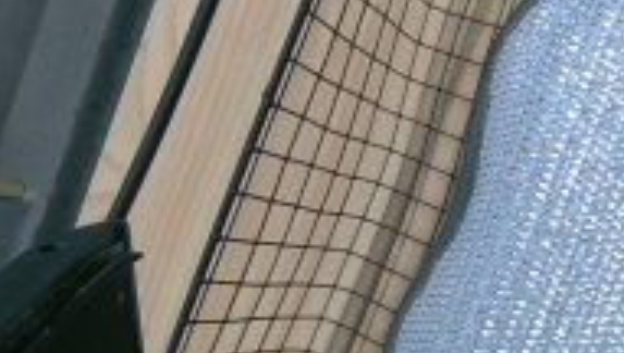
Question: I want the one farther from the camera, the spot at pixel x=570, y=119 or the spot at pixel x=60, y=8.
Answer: spot at pixel x=60, y=8

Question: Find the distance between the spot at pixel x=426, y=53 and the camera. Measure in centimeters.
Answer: 26.3

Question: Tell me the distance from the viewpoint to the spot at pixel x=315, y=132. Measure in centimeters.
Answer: 28.7

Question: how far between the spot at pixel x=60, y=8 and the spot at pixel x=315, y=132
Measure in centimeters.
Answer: 112.8

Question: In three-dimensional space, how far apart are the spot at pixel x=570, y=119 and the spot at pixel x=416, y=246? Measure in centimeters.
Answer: 7.3

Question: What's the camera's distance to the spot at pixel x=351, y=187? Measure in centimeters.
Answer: 27.3

